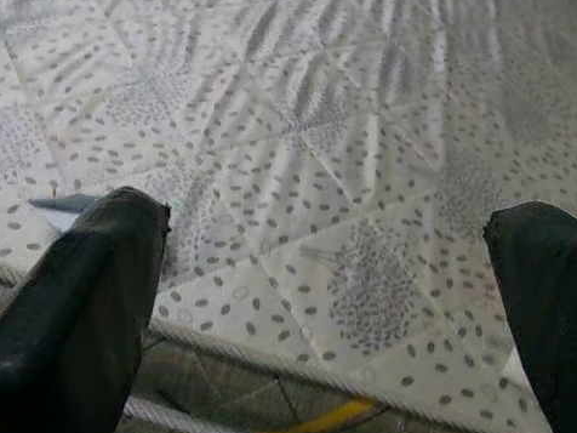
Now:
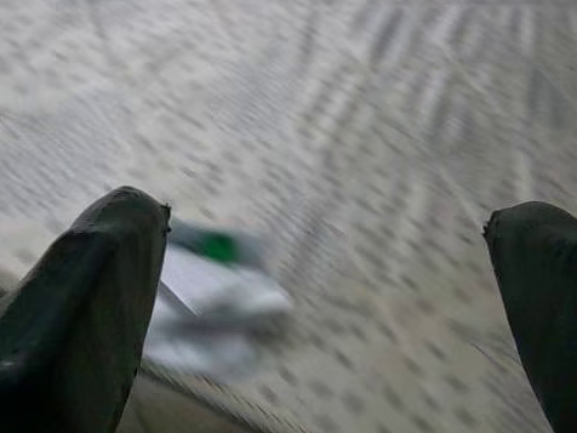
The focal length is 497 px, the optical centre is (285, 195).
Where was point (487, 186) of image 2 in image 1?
[340, 144]
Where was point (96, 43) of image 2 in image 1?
[7, 62]
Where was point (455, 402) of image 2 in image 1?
[302, 301]
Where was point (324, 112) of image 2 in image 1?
[205, 100]
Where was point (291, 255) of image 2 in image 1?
[177, 213]
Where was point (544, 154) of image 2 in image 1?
[391, 114]
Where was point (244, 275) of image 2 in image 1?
hidden
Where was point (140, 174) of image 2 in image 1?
[54, 166]
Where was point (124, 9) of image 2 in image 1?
[30, 30]
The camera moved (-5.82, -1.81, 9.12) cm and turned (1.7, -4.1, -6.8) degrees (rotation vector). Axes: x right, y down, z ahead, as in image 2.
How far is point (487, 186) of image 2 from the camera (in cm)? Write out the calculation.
In image 1: (340, 144)
Lens distortion: small
Corrected for the turn = (340, 144) rotated by (-1.7, 4.1, 6.8) degrees = (381, 167)
Shift in x = 381 - 487 = -106 px
Pixels from centre = 381 - 285 = 96 px
Depth = (focal length × move right - pixels from centre × move ahead) / shift = (497 × (-5.82) - 96 × 9.12) / (-106) = (-2892.54 - 875.52) / (-106) = -3768.06 / (-106) = 35.5 cm
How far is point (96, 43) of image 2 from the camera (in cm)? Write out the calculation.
In image 1: (7, 62)
Lens distortion: small
Corrected for the turn = (7, 62) rotated by (-1.7, 4.1, 6.8) degrees = (70, 54)
Shift in x = 70 - 96 = -26 px
Pixels from centre = 70 - 285 = -215 px
Depth = (focal length × move right - pixels from centre × move ahead) / shift = (497 × (-5.82) - (-215) × 9.12) / (-26) = (-2892.54 - (-1960.8)) / (-26) = -931.74 / (-26) = 35.8 cm
